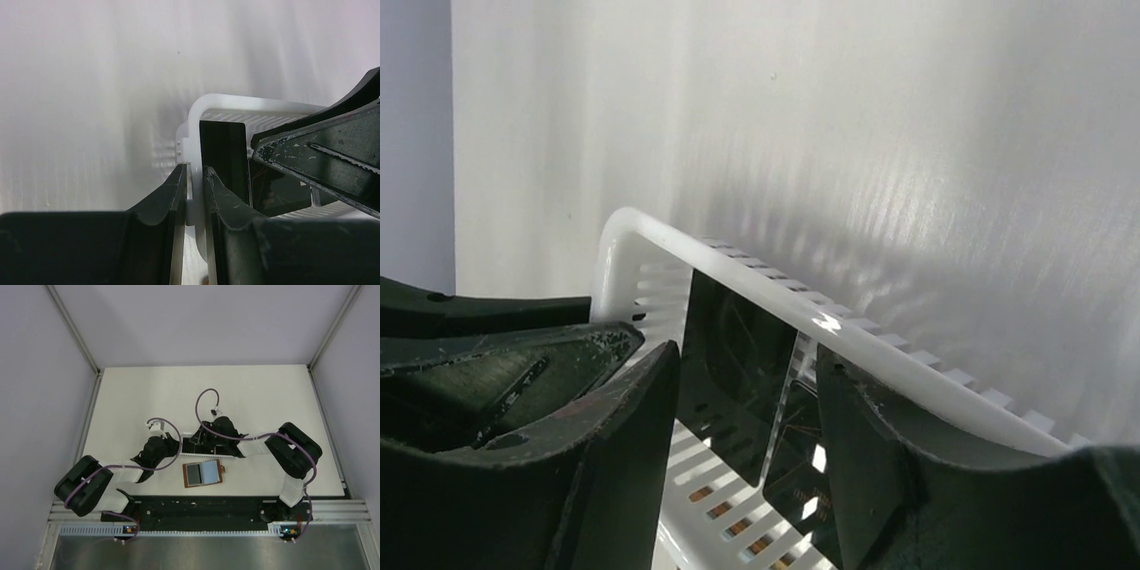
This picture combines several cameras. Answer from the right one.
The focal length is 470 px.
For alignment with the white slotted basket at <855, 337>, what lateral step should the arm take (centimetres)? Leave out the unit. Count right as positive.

2.6

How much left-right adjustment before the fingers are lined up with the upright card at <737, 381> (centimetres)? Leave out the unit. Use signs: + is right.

-0.5

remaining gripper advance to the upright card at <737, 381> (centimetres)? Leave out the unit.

1.1

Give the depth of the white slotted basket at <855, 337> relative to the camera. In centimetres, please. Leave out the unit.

11.1

